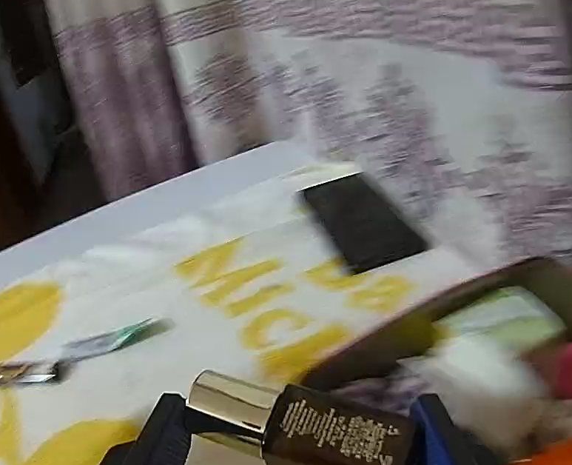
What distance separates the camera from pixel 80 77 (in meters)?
0.758

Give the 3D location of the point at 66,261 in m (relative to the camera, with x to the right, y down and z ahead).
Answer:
(-0.267, 0.030, 0.506)

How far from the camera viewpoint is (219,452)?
0.781 feet

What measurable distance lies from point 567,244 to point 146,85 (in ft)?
2.245

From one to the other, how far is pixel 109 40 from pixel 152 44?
84 millimetres

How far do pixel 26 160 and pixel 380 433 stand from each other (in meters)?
2.995

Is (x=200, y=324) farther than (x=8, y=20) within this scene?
No

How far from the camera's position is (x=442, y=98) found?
0.302m

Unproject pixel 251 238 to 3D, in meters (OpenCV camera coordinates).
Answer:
(-0.034, 0.006, 0.440)

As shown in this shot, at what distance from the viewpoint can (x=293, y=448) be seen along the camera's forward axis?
9.7 centimetres

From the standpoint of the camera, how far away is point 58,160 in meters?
3.313

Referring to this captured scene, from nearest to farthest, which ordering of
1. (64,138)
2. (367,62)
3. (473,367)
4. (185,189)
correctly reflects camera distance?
(473,367) < (367,62) < (185,189) < (64,138)

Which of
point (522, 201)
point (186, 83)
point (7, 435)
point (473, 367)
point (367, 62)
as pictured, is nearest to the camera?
point (473, 367)

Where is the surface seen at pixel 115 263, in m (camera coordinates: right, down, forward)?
(-0.185, 0.030, 0.468)

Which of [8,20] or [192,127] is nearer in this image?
[192,127]

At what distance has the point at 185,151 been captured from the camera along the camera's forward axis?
0.771m

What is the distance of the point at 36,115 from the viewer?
10.226 ft

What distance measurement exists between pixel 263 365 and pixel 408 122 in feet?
0.734

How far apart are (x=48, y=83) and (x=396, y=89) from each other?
4008 mm

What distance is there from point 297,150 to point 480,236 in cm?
37.0

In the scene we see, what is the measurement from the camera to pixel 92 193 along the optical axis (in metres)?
2.498

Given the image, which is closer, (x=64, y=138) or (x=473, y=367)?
(x=473, y=367)

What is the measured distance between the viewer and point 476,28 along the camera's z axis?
238 millimetres
